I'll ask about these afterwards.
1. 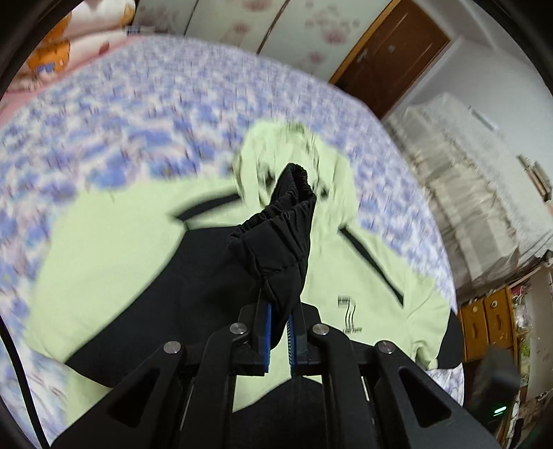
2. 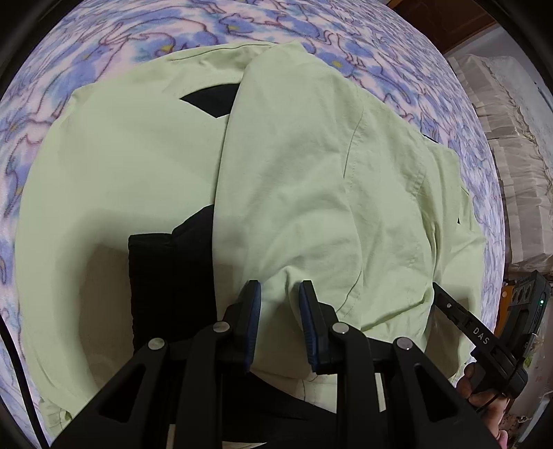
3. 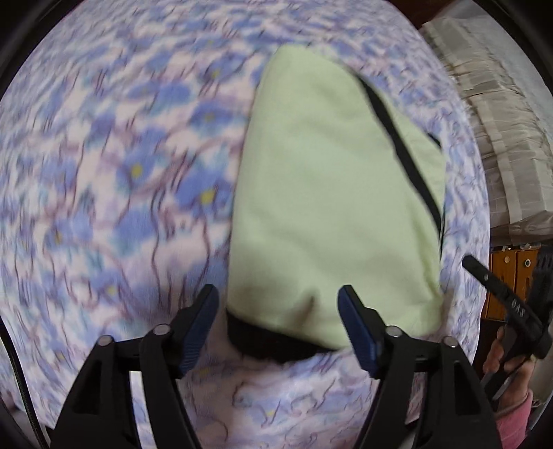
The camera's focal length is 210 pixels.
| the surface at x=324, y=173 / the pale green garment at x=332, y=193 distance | 0.02 m |
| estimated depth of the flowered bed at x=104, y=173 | 0.16 m |
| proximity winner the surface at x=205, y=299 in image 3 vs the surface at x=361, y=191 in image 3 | the surface at x=205, y=299 in image 3 |
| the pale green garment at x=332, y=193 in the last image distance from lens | 0.18 m |
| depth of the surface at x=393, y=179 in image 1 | 0.65 m |
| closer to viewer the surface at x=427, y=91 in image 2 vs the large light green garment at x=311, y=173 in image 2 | the large light green garment at x=311, y=173 in image 2 |
